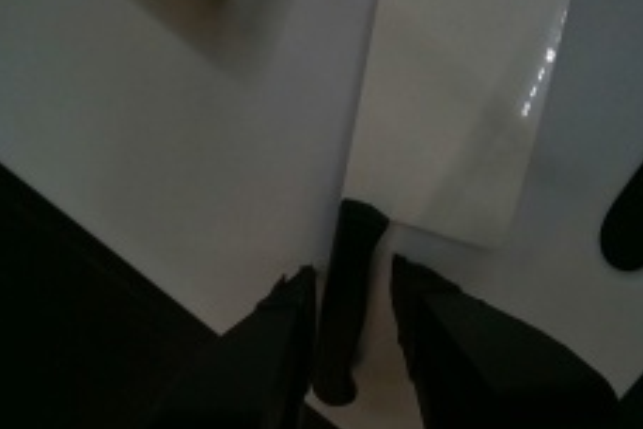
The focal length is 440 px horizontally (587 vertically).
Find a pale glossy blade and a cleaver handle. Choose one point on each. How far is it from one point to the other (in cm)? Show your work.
Pale glossy blade: at (463, 97), depth ~ 14.0 cm
Cleaver handle: at (345, 294), depth ~ 15.3 cm
Difference in the image plane ~ 6.1 cm
Depth difference = 15.3 - 14.0 = 1.3 cm
Straight-line distance = sqrt(difference in the image plane**2 + depth difference**2) = sqrt(6.1**2 + 1.3**2) = 6.2 cm
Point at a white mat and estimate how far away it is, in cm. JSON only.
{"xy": [139, 125], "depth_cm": 15.4}
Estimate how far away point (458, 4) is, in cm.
13.4
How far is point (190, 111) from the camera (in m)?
0.151
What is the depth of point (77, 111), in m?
0.155
